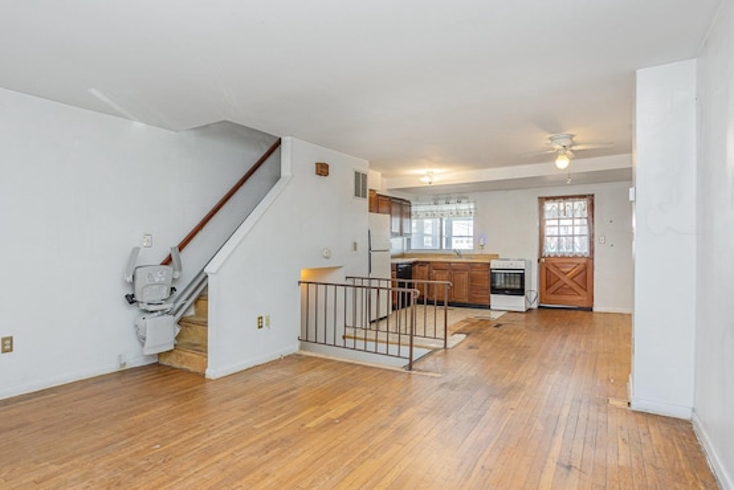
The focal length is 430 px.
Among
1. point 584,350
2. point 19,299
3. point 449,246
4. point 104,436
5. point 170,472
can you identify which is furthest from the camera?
point 449,246

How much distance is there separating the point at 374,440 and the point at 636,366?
1.95 meters

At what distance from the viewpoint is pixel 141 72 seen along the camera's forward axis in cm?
292

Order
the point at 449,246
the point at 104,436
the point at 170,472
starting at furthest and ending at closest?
the point at 449,246, the point at 104,436, the point at 170,472

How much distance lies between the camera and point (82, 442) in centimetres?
256

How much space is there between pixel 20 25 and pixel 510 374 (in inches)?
174

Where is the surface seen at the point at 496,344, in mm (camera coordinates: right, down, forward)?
(1549, 1202, 5257)

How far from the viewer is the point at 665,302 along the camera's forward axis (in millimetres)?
3015

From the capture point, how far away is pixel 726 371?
84.7 inches

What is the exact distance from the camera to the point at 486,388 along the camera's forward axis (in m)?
3.67

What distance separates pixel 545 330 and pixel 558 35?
15.0 ft

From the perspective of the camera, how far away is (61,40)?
2.44m

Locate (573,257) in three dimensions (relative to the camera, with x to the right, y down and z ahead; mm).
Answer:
(3690, 224, 7893)

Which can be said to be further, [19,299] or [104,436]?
[19,299]

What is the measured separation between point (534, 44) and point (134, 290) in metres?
3.84

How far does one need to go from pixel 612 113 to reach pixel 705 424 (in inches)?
105

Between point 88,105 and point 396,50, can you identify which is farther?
point 88,105

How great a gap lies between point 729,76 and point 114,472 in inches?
146

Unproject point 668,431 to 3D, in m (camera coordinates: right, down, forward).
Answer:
(1.91, 1.18, 2.83)

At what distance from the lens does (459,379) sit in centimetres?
391

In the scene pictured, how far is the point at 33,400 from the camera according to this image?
320 cm

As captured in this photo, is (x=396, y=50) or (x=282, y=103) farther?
(x=282, y=103)

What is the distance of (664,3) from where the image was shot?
2197mm
